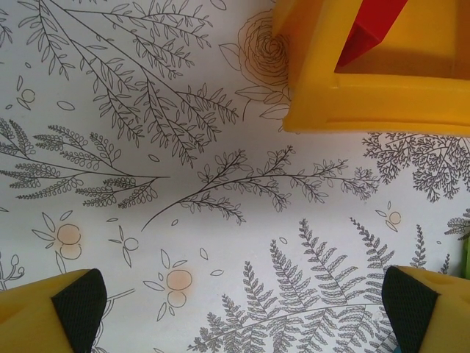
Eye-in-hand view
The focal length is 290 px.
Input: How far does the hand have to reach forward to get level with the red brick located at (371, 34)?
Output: Looks like 2.6 in.
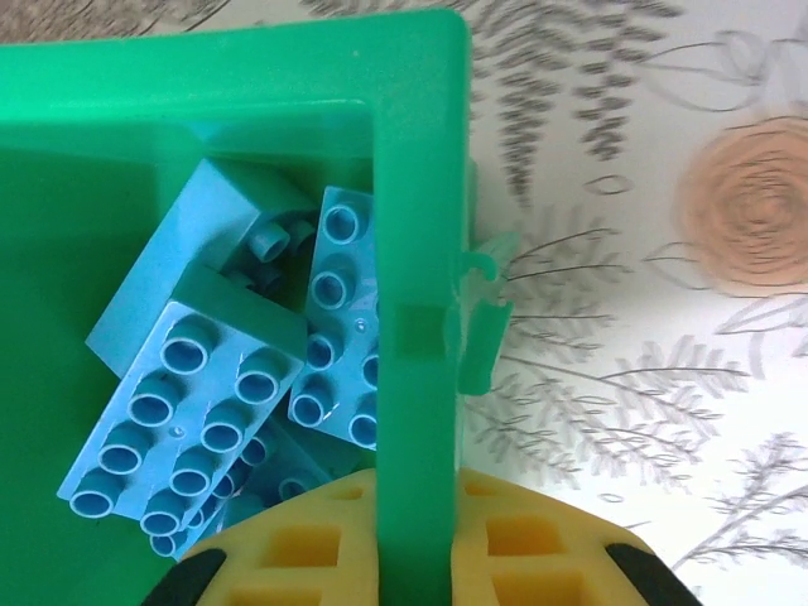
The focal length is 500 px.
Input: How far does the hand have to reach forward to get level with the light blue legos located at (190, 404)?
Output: Looks like 0.7 in.
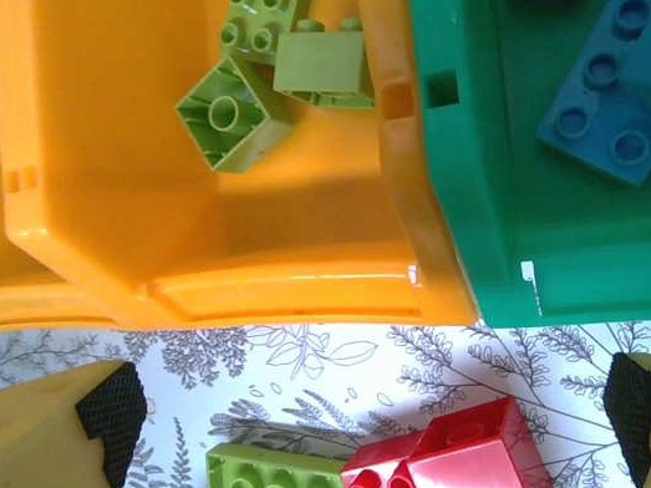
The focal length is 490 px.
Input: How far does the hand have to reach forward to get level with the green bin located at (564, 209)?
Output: Looks like 2.7 in.
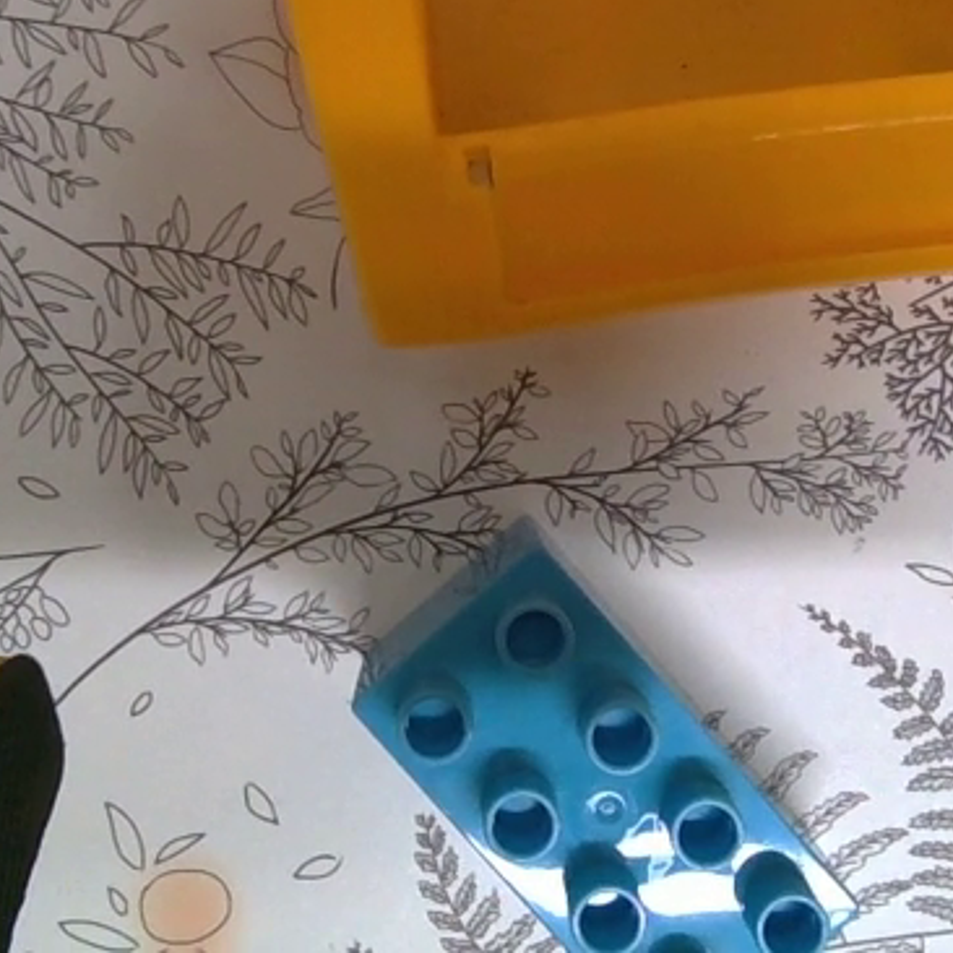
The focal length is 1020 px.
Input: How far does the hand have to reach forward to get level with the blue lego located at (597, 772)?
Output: Looks like 0.8 in.
